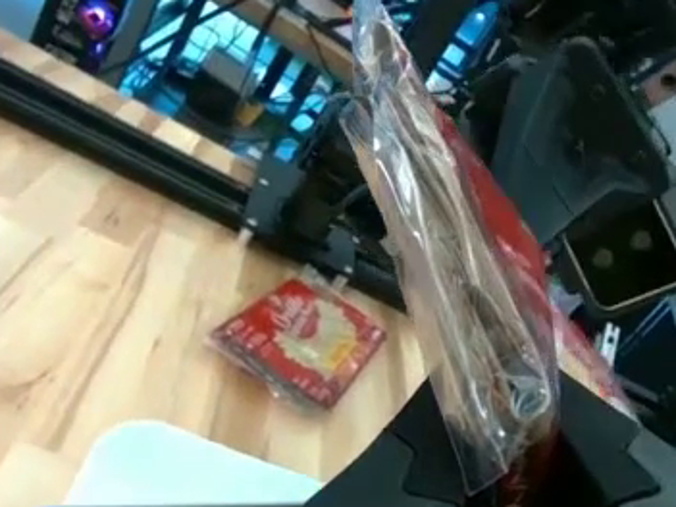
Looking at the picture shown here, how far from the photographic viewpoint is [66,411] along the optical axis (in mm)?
402

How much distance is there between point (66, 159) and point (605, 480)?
66.6 cm

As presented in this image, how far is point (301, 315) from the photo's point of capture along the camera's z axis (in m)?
0.605

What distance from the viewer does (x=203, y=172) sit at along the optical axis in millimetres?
711

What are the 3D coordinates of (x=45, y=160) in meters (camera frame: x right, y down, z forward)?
(-0.266, -0.085, 0.624)

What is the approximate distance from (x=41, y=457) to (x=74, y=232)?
0.775ft

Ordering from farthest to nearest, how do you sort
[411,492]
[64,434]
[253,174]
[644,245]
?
[253,174] → [64,434] → [644,245] → [411,492]

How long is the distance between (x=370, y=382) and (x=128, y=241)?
251 mm

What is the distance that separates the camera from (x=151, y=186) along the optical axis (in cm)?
66.9

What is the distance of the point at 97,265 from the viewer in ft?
1.762

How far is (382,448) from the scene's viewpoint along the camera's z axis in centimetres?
7.0

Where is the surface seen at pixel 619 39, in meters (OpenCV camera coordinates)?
(0.104, -0.080, 0.220)

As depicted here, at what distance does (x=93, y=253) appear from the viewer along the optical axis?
1.799 ft

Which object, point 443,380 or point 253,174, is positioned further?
point 253,174

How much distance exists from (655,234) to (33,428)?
35.0cm

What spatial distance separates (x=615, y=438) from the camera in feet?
0.221

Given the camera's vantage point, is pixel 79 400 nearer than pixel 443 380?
No

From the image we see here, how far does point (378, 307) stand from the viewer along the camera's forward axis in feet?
2.344

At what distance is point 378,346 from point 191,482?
1.172ft

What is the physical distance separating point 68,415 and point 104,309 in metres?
0.114

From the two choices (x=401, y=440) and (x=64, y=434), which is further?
(x=64, y=434)

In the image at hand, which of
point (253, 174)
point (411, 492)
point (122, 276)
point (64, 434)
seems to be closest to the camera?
point (411, 492)

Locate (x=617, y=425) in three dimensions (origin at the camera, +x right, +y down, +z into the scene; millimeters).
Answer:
(34, 21, 71)
